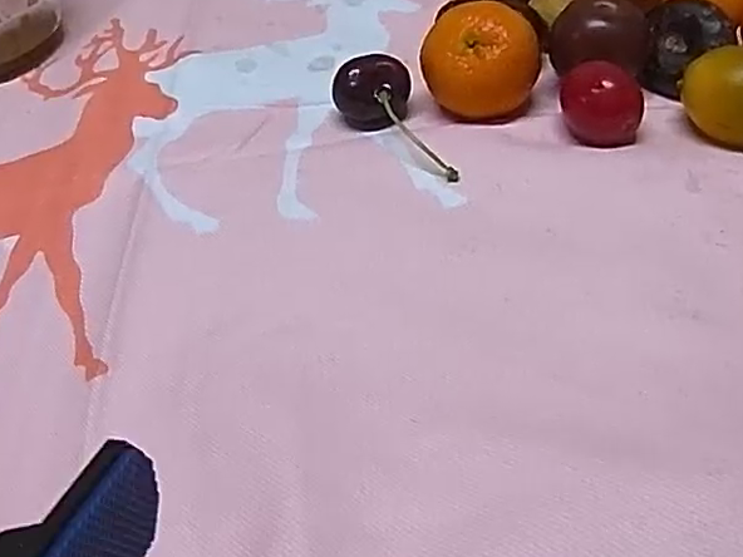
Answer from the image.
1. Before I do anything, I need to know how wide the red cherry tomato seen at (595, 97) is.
I'd put it at 2.9 cm.
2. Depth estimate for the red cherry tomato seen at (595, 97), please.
It's about 26.2 cm away.
